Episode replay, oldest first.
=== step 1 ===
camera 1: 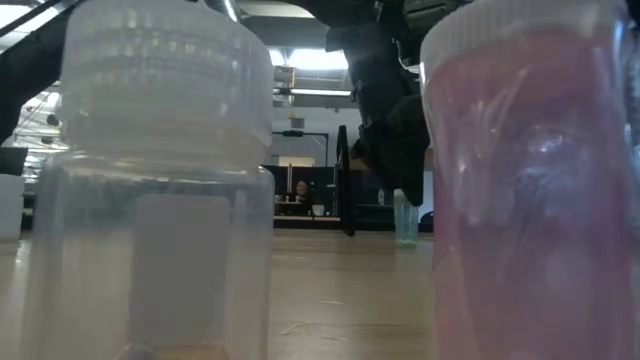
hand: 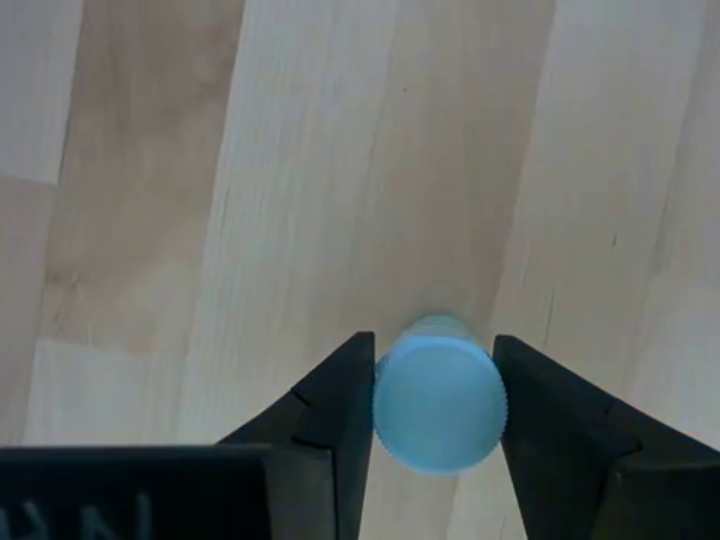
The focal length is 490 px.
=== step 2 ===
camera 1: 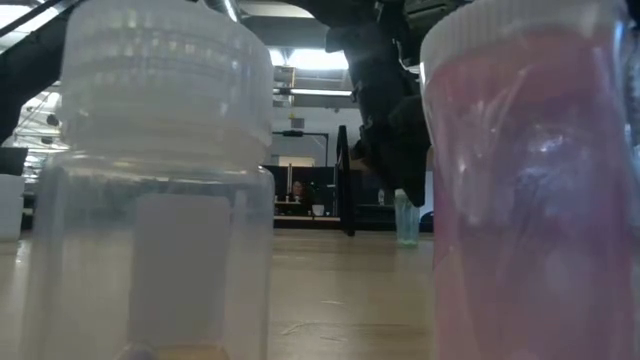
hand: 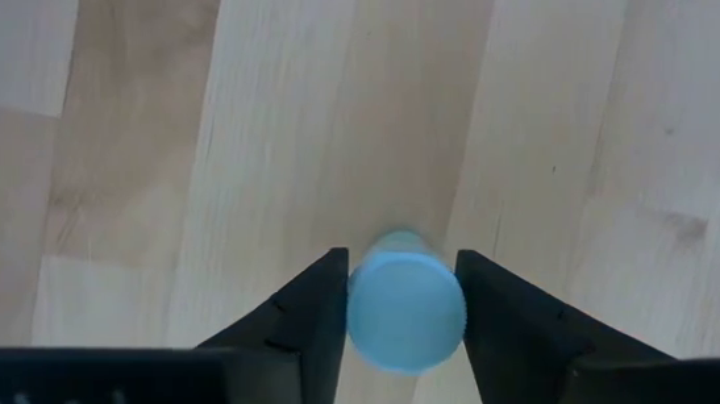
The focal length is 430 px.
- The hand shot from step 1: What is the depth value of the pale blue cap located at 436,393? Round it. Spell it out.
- four inches
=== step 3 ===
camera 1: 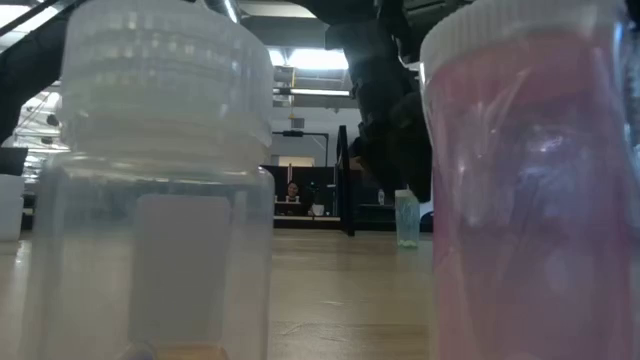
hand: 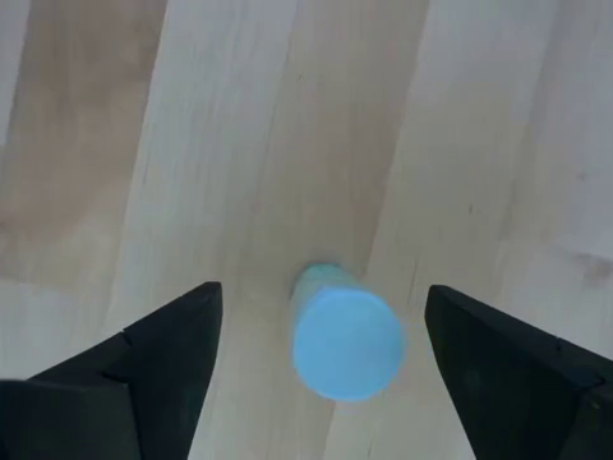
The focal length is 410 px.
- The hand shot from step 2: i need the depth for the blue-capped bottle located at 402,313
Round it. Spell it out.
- four inches
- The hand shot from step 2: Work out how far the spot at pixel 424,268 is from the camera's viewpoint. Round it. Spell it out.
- four inches
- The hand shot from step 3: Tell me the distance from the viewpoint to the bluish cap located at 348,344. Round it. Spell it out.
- four inches
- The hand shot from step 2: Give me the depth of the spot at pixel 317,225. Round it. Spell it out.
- six inches
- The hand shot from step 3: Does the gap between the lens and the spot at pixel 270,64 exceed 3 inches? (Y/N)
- Y
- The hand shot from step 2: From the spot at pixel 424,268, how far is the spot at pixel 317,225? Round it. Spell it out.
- three inches
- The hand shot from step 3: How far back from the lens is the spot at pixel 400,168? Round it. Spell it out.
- six inches
